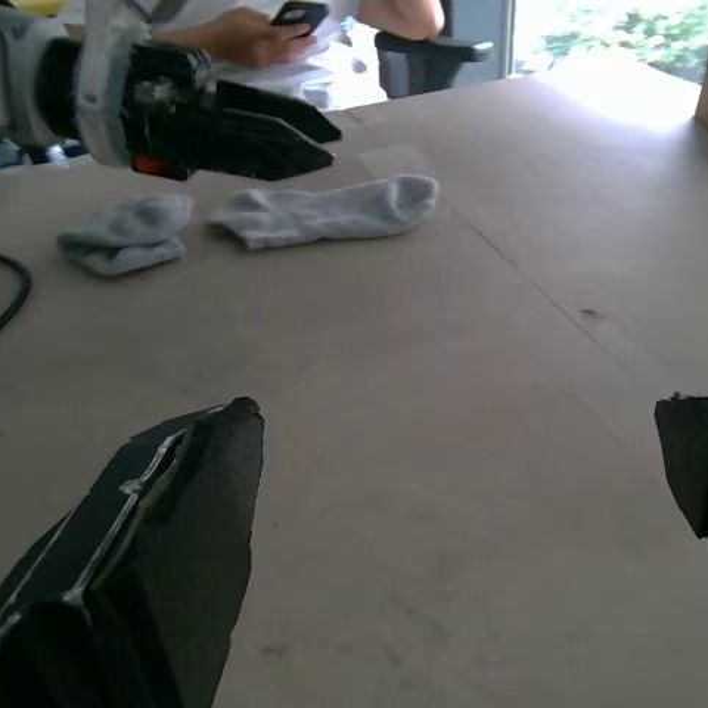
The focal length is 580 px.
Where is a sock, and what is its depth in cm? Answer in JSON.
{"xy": [376, 210], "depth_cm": 43.9}
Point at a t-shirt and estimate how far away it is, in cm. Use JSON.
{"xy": [331, 77], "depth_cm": 103.9}
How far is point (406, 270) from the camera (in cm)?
38.7
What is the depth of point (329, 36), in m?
1.147
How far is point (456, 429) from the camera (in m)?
0.272
